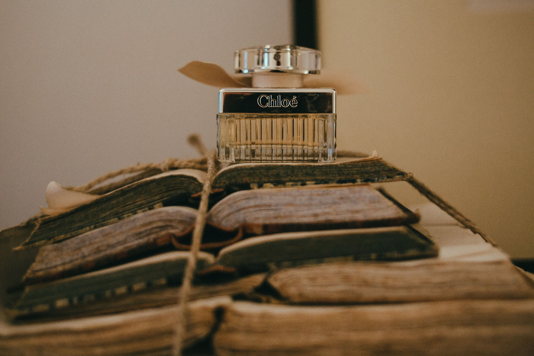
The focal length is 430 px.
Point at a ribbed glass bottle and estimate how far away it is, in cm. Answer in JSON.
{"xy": [276, 137], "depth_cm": 25.6}
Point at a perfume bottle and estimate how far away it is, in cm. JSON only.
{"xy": [276, 109], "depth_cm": 24.6}
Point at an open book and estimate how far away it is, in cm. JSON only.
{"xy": [233, 225], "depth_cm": 20.0}
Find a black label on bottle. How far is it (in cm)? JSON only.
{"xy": [277, 102], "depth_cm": 24.5}
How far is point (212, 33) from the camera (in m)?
0.341
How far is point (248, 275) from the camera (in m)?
0.189
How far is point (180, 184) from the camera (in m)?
0.217
